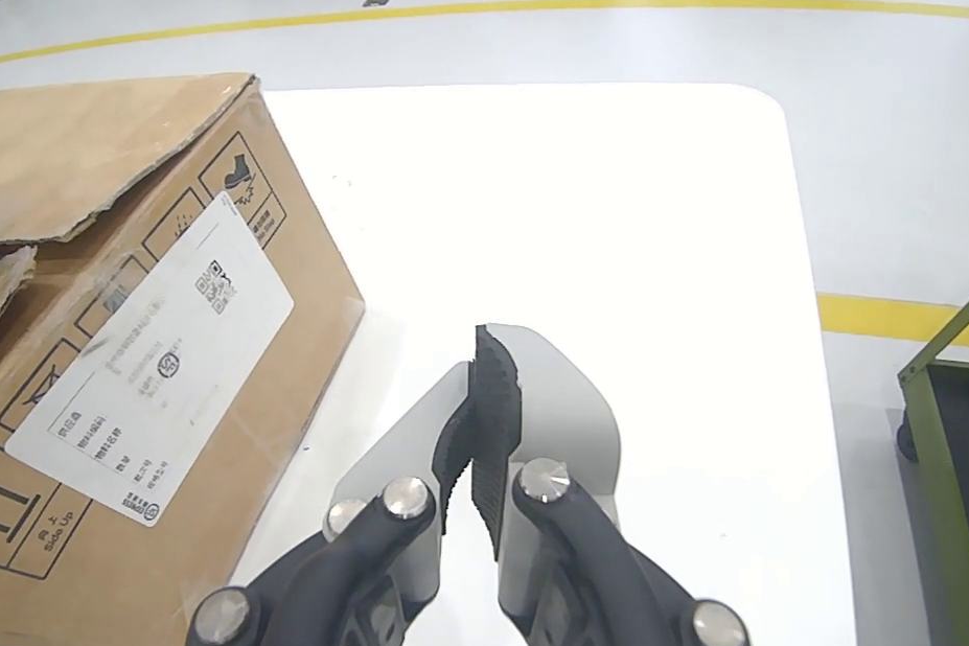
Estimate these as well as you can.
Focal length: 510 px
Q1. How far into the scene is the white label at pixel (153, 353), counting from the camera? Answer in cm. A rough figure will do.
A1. approximately 20cm

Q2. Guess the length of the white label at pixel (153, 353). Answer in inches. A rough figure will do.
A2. approximately 5in

